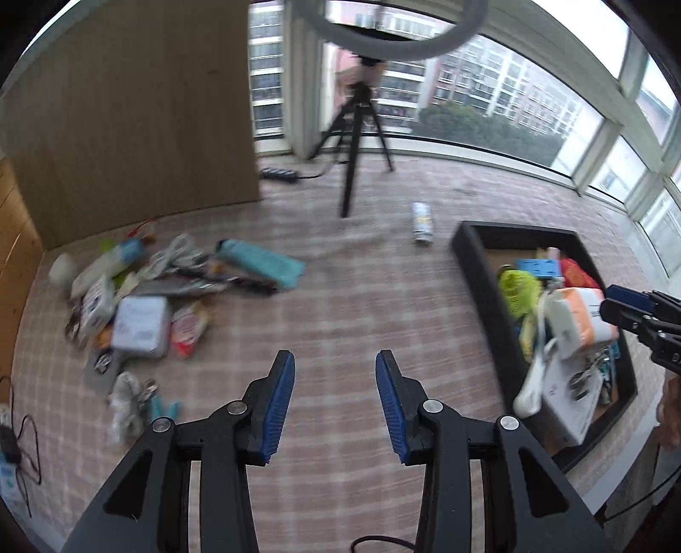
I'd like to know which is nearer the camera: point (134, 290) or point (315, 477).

That would be point (315, 477).

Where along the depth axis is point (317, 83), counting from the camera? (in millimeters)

Its depth is about 320 mm.

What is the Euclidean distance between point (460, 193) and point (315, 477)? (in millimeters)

I get 483 mm.

